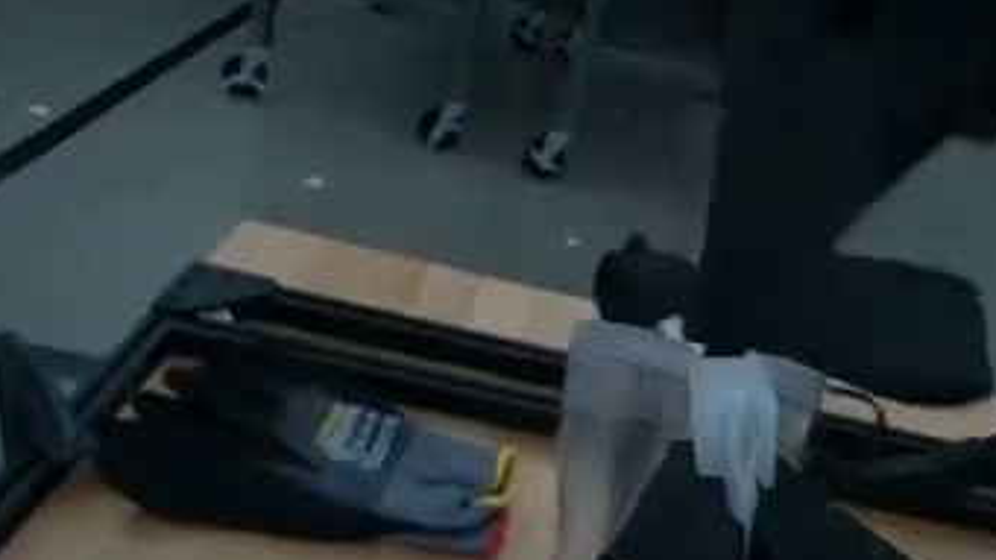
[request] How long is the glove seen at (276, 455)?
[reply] 8.5 in
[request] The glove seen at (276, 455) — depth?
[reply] 20.6 in
